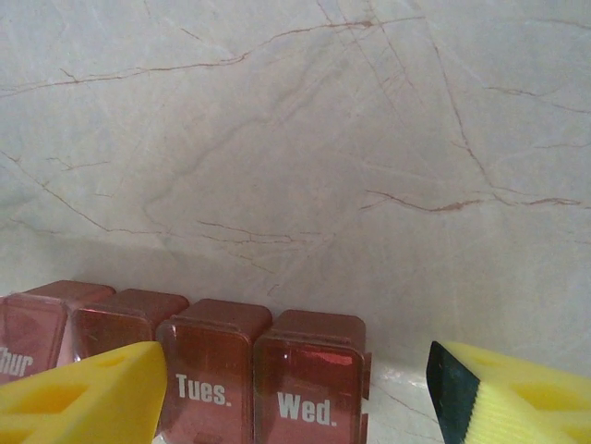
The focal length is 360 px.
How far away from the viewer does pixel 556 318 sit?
3.72 inches

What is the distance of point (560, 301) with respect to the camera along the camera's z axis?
0.307ft

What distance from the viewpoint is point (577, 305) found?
0.305ft

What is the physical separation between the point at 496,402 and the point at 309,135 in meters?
0.076

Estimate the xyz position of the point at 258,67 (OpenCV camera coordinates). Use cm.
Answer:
(-1.0, -4.5, 10.5)

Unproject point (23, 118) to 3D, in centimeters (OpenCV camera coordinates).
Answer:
(-9.6, -3.7, 12.8)

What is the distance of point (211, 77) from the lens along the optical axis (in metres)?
0.109

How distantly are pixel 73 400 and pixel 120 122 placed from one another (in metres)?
0.085

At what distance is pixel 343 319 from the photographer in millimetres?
104

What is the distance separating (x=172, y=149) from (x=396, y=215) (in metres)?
0.072

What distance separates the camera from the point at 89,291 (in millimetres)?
118

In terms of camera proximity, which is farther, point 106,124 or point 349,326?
point 106,124

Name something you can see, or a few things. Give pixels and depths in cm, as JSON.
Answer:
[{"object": "strip", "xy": [217, 370], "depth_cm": 9.4}]

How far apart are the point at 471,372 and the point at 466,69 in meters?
0.072

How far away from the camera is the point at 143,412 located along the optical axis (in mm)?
81

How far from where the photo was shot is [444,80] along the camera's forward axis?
9.3 cm

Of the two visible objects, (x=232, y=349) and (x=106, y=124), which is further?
(x=106, y=124)
